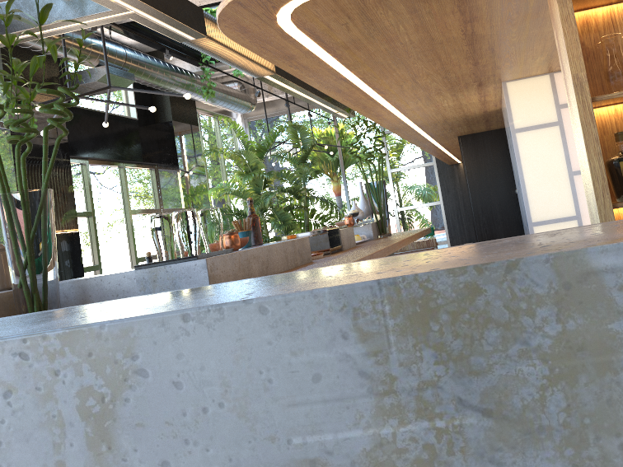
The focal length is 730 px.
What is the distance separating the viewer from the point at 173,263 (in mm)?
2996

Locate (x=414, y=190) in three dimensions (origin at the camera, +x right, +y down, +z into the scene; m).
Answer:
(2.12, -0.88, 15.00)

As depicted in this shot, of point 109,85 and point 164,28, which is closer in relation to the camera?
point 164,28

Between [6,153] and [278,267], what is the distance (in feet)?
16.9

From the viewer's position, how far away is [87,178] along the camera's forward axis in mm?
9860

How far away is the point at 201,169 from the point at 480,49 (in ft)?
30.3

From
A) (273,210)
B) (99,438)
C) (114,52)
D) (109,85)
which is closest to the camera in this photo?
(99,438)

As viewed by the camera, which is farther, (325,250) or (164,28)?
(325,250)

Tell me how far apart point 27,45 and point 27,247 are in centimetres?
524

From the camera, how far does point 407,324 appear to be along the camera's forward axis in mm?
630

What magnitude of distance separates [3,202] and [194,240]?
72cm

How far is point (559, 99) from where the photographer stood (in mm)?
4820

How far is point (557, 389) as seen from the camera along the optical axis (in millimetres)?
601

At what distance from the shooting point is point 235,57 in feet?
14.0

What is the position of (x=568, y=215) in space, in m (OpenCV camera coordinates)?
(1.73, -0.12, 4.85)

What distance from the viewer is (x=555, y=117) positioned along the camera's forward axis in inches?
190

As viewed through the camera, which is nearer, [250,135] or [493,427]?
[493,427]

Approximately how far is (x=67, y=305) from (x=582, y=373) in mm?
2799

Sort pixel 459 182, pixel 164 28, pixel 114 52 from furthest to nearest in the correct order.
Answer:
pixel 459 182 > pixel 114 52 > pixel 164 28

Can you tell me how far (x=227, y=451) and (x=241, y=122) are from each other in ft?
49.9

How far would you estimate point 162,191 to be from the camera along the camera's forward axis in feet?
38.7

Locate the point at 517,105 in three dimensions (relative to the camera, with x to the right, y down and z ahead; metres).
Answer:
(1.42, -0.87, 4.90)

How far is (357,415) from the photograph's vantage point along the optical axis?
645 mm
